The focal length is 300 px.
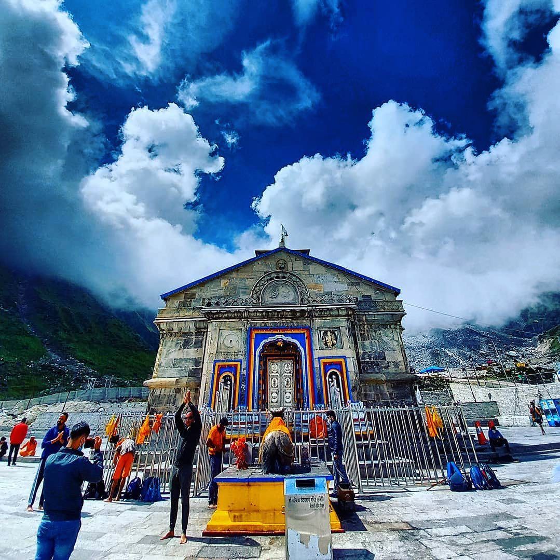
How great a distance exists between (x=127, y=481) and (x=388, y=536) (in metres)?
6.69

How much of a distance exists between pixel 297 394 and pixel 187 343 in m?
6.23

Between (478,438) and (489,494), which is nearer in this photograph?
(489,494)

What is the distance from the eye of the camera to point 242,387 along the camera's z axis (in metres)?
14.0

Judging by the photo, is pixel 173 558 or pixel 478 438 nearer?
pixel 173 558

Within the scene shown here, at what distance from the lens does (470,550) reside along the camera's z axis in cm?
383

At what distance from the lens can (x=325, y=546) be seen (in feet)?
11.3

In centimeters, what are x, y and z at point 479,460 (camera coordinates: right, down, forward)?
(747, 675, 1106)

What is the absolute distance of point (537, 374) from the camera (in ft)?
114

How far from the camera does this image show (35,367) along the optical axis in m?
49.8

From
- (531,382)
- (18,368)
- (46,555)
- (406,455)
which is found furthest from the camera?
(18,368)

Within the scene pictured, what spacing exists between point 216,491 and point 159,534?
2.02 m

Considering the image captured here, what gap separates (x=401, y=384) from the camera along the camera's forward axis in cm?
1422

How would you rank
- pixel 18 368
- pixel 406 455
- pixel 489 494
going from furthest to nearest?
1. pixel 18 368
2. pixel 406 455
3. pixel 489 494

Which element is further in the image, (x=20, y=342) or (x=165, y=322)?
(x=20, y=342)

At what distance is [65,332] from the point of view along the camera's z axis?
218ft

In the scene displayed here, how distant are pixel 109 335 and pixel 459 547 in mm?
86176

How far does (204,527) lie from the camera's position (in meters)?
5.16

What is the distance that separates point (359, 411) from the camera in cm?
891

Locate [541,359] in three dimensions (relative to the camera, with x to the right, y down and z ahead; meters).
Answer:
(53.59, 16.27, 60.50)

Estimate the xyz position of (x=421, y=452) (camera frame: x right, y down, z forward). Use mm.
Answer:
(4806, 5862, 10016)

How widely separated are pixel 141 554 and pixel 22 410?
32.0 meters

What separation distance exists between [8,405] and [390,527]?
37.2m
